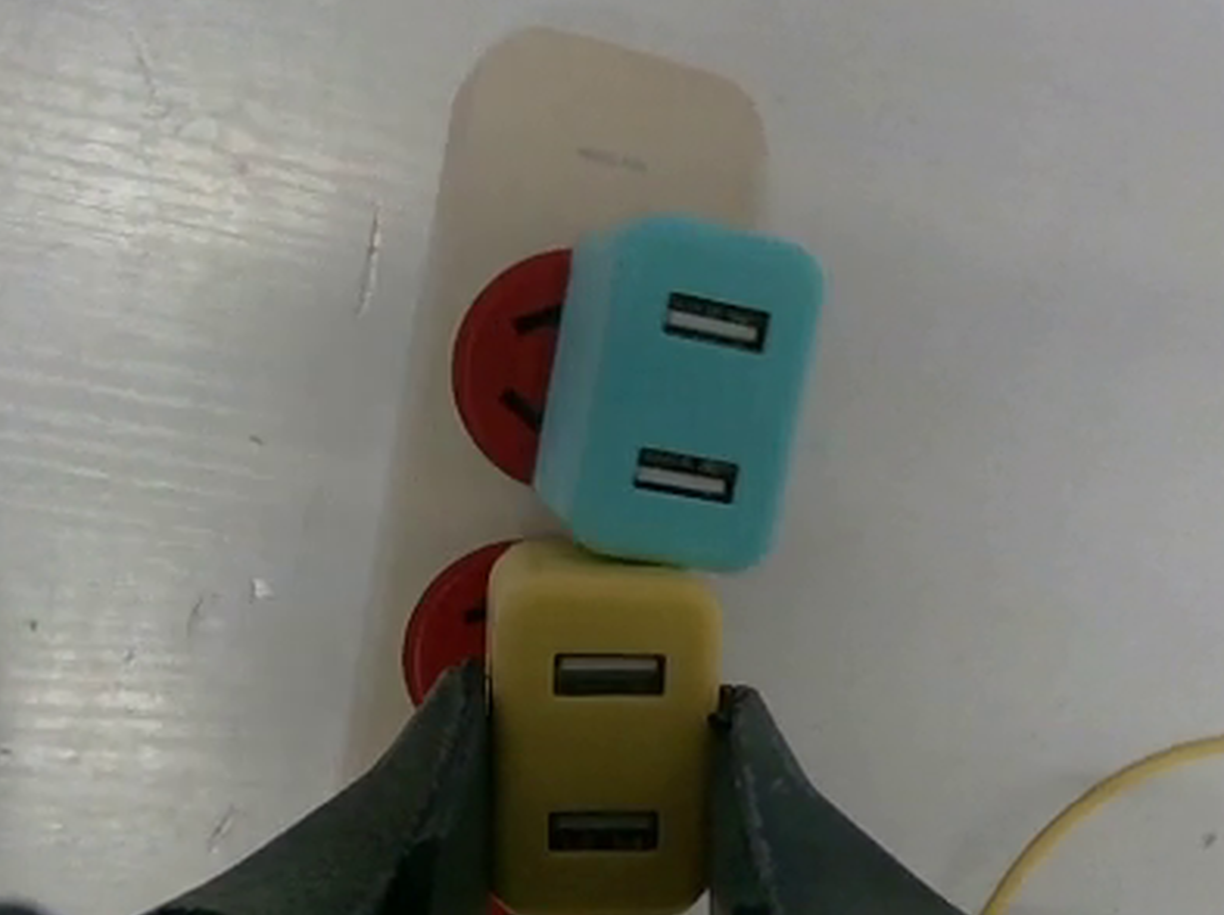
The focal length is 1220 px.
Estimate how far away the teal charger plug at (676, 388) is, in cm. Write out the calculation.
Actual span ~ 3.8 cm
Opposite edges: (645, 559), (708, 223)
Span in the image = sqrt((708 - 645)**2 + (559 - 223)**2) = 342 px
Distance from the camera = focal length * actual span / span in the image = 1220 * 3.8 / 342 = 13.6 cm
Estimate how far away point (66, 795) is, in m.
0.20
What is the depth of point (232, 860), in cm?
21.1
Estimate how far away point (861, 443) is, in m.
0.22
